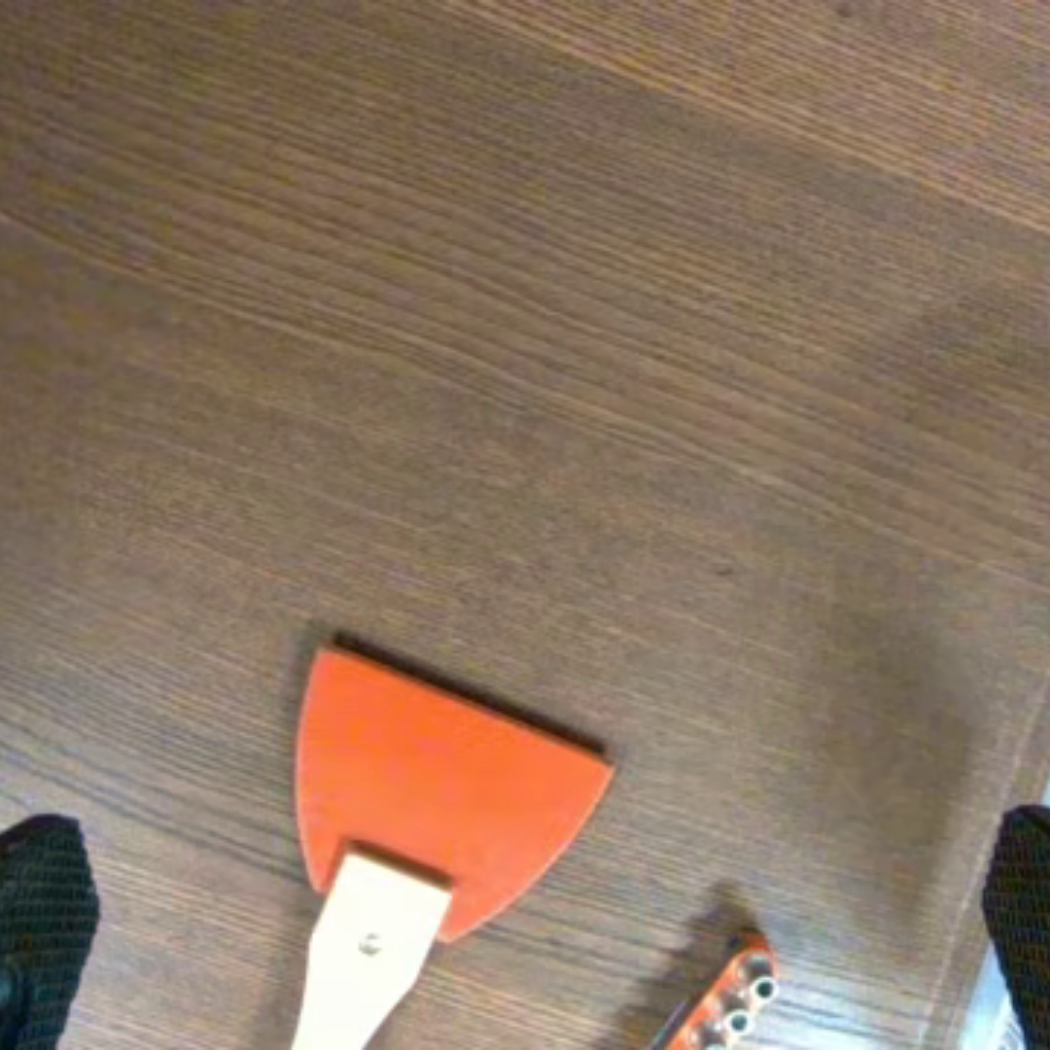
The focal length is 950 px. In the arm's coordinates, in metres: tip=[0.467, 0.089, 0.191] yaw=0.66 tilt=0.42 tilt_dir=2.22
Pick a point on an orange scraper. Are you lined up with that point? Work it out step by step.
Orange scraper: at (450, 797)
Going straight down, the gripper lands at: (540, 612)
Error right in the image: about -0.028 m
Error up in the image: about -0.057 m
Image right, in the arm's axes = (cos(yaw), sin(yaw)) = (cos(0.66), sin(0.66)) = (0.790, 0.613)
Image up, in the arm's axes = (-sin(yaw), cos(yaw)) = (-0.613, 0.790)
Move = error right * image right + error up * image up = -0.028 * (0.790, 0.613) + (-0.057) * (-0.613, 0.790) = (0.013, -0.062) m
New position = tip + move = (0.467, 0.089) + (0.013, -0.062) = (0.480, 0.027) m
Distance to move = sqrt(0.013^2 + (-0.062)^2) = 0.063 m
Lined up (within 0.02 m)? 0.063 >= 0.02, so no
